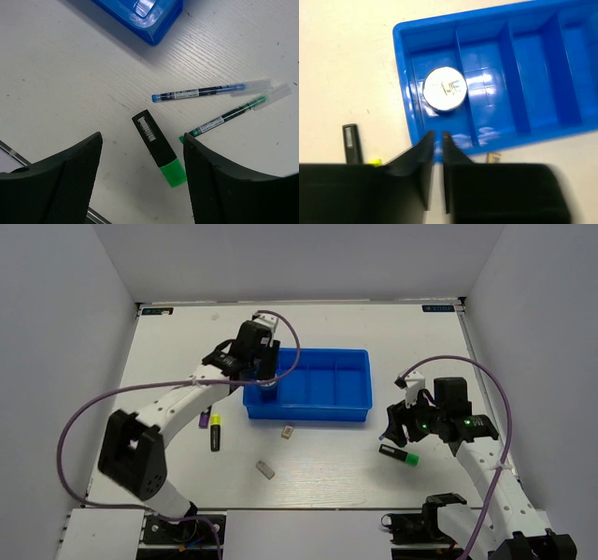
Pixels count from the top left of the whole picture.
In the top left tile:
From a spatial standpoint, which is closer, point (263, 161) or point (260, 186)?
point (260, 186)

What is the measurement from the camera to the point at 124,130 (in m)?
0.254

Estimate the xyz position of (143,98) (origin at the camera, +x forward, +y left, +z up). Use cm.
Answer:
(24.6, 0.8, 1.7)

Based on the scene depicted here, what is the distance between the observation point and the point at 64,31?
24.9 cm

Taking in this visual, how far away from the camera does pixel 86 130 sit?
261mm

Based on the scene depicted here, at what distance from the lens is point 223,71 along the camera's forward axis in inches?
9.02

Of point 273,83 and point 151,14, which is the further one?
point 273,83

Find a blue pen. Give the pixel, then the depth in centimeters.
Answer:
(203, 92), 22.7 centimeters

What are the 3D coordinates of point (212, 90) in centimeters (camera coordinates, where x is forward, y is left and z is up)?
(22.7, -7.6, 2.6)

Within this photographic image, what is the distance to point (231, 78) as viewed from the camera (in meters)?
0.229

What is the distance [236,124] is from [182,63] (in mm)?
101

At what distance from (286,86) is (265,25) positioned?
7.5 cm

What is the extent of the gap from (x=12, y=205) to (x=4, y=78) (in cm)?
28.1

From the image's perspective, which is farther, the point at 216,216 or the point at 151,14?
the point at 151,14

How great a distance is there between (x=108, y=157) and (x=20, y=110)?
0.146 meters

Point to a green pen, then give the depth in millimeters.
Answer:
[231,114], 230 millimeters

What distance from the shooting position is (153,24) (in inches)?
6.08

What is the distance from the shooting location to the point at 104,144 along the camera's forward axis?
26.0 centimetres

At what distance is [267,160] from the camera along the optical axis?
23.4 centimetres
